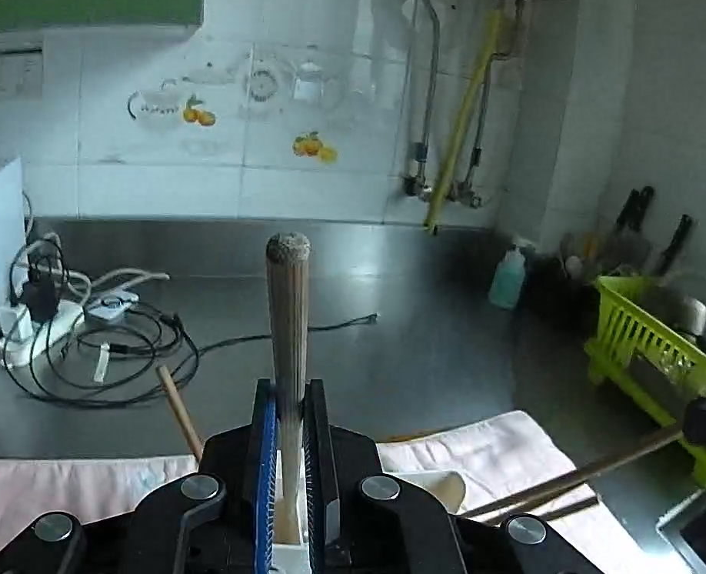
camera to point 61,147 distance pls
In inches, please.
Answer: Approximately 29.5 inches.
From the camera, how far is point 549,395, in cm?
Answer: It's 75.5 centimetres away.
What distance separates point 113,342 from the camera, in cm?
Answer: Looks like 66.7 centimetres.
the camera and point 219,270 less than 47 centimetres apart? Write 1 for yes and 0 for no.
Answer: 0
